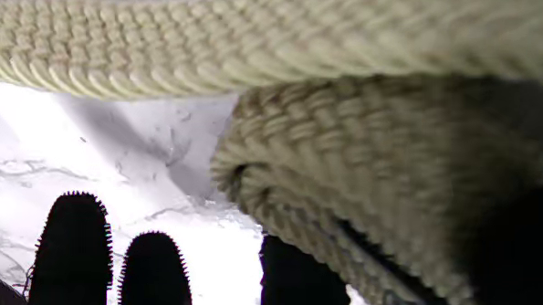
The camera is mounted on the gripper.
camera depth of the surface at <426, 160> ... 8.3cm
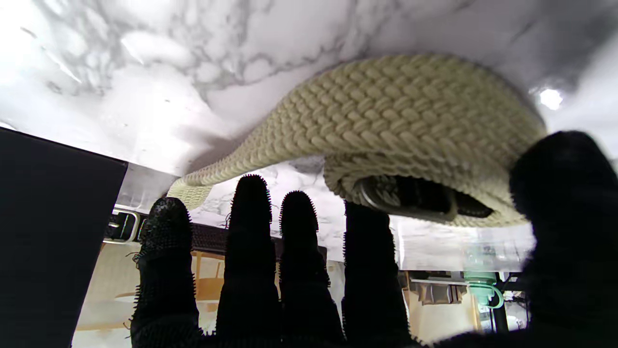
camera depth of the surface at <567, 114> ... 10.0cm
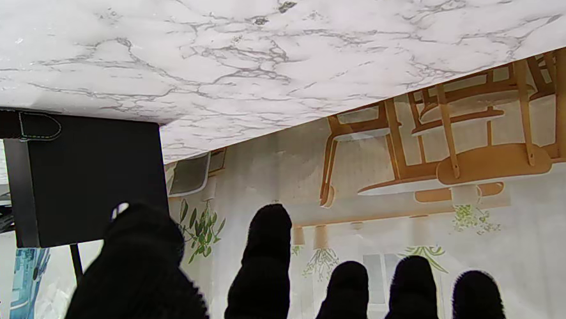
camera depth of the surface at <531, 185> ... 52.7cm
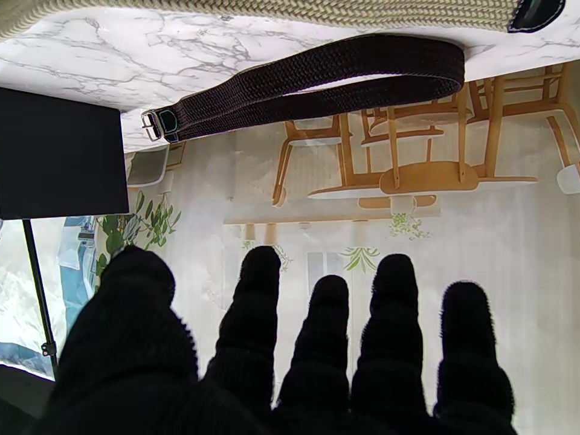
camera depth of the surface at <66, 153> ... 43.2cm
